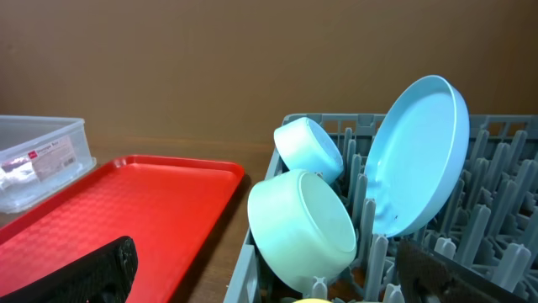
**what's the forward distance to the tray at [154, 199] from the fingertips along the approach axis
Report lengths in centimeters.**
About 31.0 centimeters.

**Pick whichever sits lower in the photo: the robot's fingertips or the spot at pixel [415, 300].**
The spot at pixel [415, 300].

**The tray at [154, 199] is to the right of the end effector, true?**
no

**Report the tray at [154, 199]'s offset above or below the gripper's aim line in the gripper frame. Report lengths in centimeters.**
19.3 centimeters down.

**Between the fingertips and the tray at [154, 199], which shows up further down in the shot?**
The fingertips.

